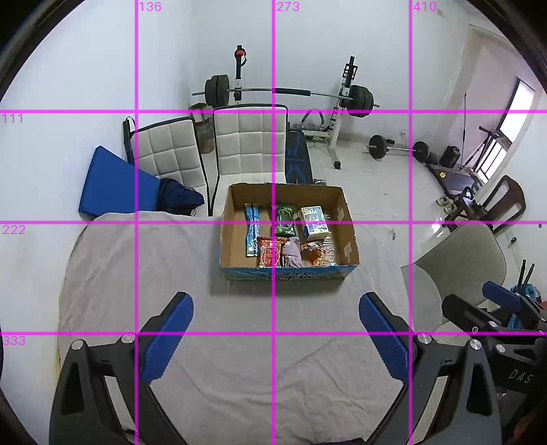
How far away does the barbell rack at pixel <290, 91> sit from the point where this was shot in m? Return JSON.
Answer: {"value_m": 1.491}
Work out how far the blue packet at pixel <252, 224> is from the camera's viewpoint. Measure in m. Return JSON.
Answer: {"value_m": 0.605}
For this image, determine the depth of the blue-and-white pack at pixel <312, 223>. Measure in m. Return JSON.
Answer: {"value_m": 0.582}
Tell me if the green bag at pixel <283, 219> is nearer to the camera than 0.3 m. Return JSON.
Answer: {"value": false}
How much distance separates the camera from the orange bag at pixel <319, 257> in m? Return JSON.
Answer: {"value_m": 0.530}
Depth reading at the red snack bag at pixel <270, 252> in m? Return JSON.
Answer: {"value_m": 0.550}
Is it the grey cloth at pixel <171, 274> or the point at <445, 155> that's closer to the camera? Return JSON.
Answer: {"value": "grey cloth at pixel <171, 274>"}
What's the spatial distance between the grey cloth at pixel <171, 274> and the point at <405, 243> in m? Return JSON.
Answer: {"value_m": 1.684}
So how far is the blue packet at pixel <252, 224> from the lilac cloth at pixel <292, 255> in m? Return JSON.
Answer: {"value_m": 0.153}
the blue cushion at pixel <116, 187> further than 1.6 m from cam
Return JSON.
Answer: {"value": false}
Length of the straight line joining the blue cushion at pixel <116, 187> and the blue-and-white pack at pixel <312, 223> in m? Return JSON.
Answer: {"value_m": 0.815}
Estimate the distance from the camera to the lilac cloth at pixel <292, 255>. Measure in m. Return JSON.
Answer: {"value_m": 0.538}
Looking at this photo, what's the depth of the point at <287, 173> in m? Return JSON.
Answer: {"value_m": 1.621}
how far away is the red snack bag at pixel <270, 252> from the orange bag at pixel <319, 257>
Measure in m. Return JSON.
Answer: {"value_m": 0.130}
